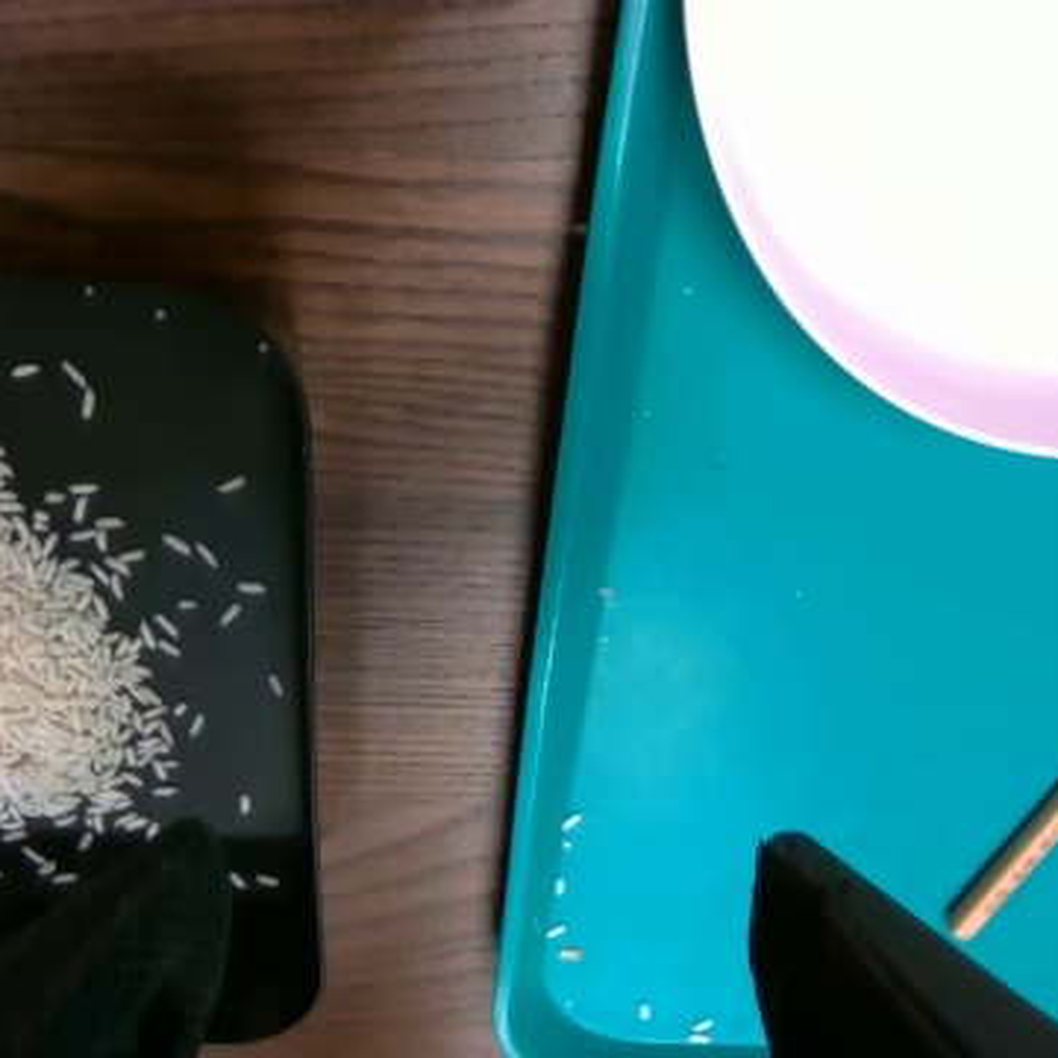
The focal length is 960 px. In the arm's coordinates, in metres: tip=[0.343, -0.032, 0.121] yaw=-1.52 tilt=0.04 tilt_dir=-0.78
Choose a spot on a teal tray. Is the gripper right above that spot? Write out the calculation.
Teal tray: pixel (865, 603)
Spot straight below the gripper: (474, 445)
Gap right in the picture ≈ 0.094 m
Gap up in the picture ≈ -0.040 m
Picture right, in the arm's axes = (cos(yaw), sin(yaw)) = (cos(-1.52), sin(-1.52)) = (0.051, -0.999)
Picture up, in the arm's axes = (-sin(yaw), cos(yaw)) = (0.999, 0.051)
Move = gap right × picture right + gap up × picture up = 0.094 × (0.051, -0.999) + (-0.040) × (0.999, 0.051) = (-0.035, -0.096) m
Target = tip + move = (0.343, -0.032) + (-0.035, -0.096) = (0.308, -0.128) m
Length of the move = √((-0.035)² + (-0.096)²) = 0.102 m
Lined up (within 0.02 m)? 0.102 ≥ 0.02, so no
